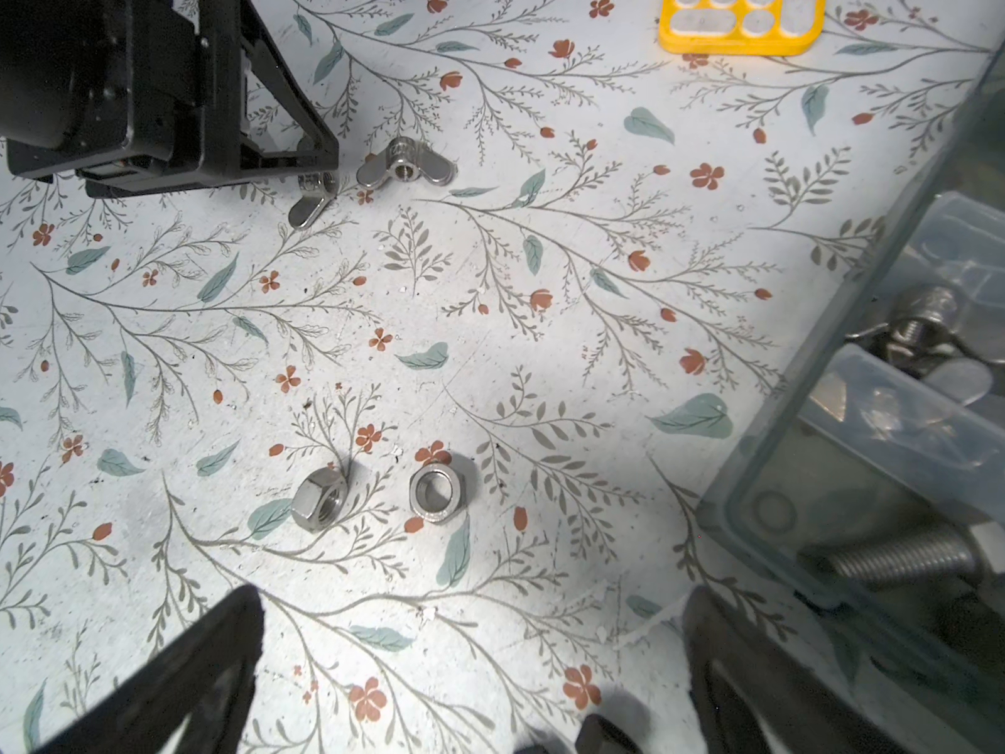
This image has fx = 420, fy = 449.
Which image half, right or left, should the arm drop a lid in so it is on the other side from the yellow calculator?
left
To drag the bolt located at (966, 548) away from the silver nut located at (321, 491), should I pull it leftward in the picture?
no
If I stand where the camera is, which way do I move my hand to go from the yellow calculator to the bolt located at (966, 548), right or left?
right
To touch the yellow calculator, would the camera have to travel farther than the bolt located at (966, 548) is from it?
yes
From the viewpoint of someone looking out from the camera, is the silver nut located at (321, 491) on their right or left?
left
